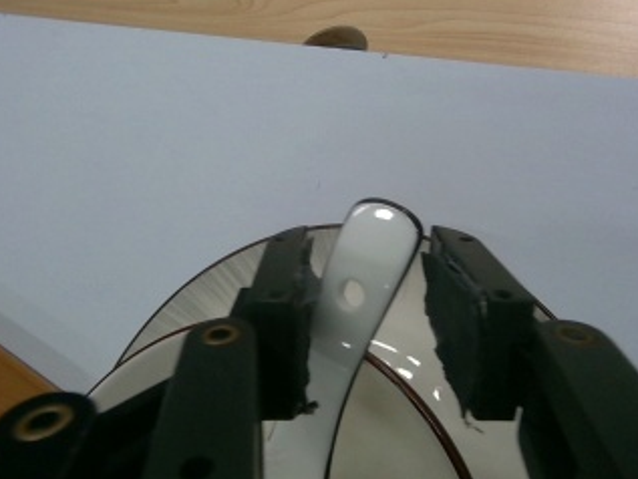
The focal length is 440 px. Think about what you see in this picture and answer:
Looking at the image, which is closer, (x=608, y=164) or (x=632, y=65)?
(x=608, y=164)

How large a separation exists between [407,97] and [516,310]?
17.5 cm

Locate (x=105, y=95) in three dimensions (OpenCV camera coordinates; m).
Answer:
(-0.150, -0.101, 0.311)

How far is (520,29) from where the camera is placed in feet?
0.81

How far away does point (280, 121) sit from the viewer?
245 millimetres

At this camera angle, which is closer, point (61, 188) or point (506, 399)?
point (506, 399)

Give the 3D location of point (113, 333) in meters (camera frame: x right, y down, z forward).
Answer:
(-0.101, 0.046, 0.218)

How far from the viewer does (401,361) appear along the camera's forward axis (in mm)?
160

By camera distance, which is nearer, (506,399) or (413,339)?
(506,399)

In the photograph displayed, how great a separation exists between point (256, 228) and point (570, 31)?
20.3 cm

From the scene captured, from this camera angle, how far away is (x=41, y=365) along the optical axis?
8.79 inches

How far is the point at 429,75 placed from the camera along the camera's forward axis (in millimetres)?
225

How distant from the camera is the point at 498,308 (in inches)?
2.84

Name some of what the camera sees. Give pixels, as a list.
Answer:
- white ceramic spoon (357, 308)

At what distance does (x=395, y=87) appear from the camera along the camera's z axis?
0.23 metres

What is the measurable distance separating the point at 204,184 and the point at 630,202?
201mm

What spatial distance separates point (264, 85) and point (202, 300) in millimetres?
145

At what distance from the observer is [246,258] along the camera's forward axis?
175 mm
